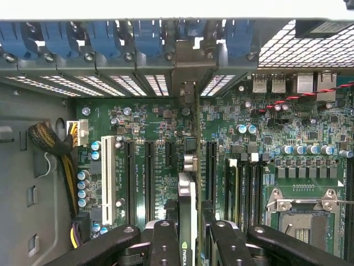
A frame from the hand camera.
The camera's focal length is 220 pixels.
point <94, 147> to the motherboard at <161, 123> dist ... 2.8 in
point <77, 181> depth estimate ... 8.6 in
estimated 3D distance, point <10, 118> to point <109, 15> ... 4.7 in
the motherboard at <161, 123> depth value ... 8.7 in
point <10, 118> z-depth ... 5.6 in
point <124, 201> camera depth ... 8.7 in
more distant: point <109, 15> or point <94, 147> ... point <94, 147>
point <315, 120> depth ... 8.4 in
